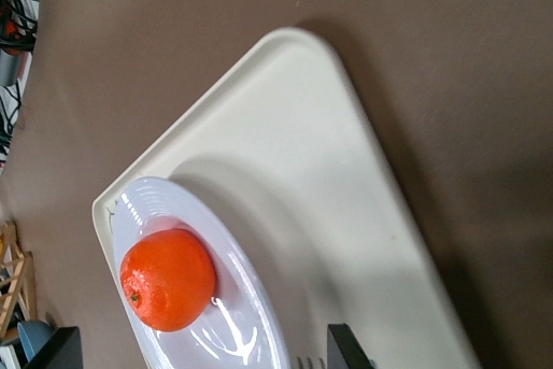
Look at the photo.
A grasp on the orange requires a jaw opening of about 6.7 cm.
Looking at the orange and the plate, the camera sits closer to the orange.
